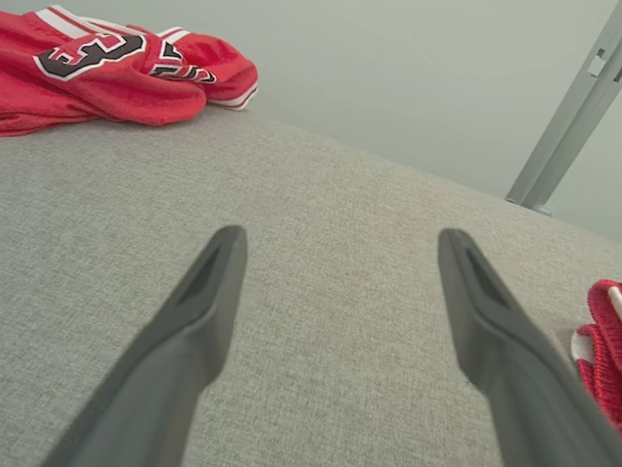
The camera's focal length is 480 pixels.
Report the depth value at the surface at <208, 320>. 8.3 centimetres.
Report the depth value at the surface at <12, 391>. 20.0 centimetres.
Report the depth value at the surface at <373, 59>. 70.7 centimetres.
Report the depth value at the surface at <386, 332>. 26.9 centimetres.
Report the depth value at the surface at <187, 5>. 71.4 centimetres.
